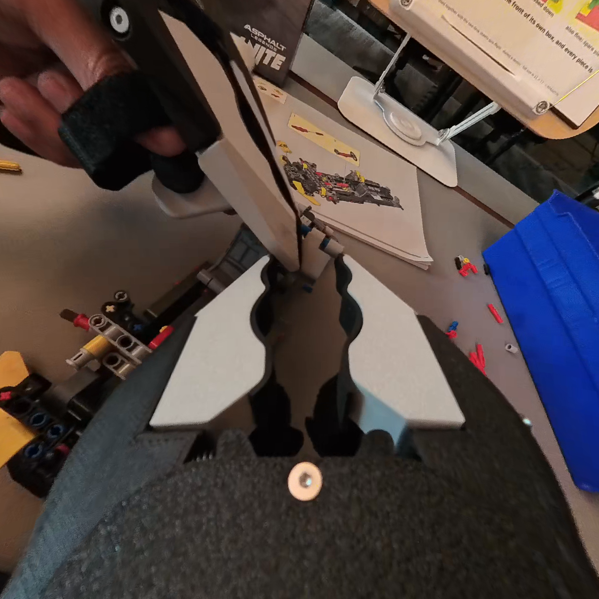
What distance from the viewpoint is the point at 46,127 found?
12.0 cm

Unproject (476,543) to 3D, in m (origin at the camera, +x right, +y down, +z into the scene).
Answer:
(0.027, 0.037, 0.043)

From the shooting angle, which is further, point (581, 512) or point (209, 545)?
point (581, 512)

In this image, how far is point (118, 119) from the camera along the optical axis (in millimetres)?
97

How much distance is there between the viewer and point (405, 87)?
2.143 meters

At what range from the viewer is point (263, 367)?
0.253ft

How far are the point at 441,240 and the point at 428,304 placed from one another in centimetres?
11.0

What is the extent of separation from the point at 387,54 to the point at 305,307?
3428 millimetres

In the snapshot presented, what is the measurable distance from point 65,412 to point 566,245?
0.407 m

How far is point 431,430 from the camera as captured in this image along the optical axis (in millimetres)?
62

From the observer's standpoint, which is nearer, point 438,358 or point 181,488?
point 181,488

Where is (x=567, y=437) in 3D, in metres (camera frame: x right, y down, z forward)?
(0.249, 0.127, 0.254)

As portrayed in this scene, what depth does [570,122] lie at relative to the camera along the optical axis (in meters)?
0.304

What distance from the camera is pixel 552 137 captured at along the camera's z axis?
31.9 cm

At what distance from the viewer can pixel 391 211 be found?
32.5cm

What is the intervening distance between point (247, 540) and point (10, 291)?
0.184m

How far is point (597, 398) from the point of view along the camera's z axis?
0.235 metres

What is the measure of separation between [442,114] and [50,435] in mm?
2921

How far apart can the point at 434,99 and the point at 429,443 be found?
195.3 cm

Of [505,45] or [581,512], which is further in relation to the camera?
[505,45]

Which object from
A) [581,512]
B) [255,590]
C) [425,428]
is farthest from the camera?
[581,512]

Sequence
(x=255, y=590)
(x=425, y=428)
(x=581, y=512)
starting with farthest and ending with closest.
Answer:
1. (x=581, y=512)
2. (x=425, y=428)
3. (x=255, y=590)

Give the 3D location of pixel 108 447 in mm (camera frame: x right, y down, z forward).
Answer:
(-39, 30, 61)
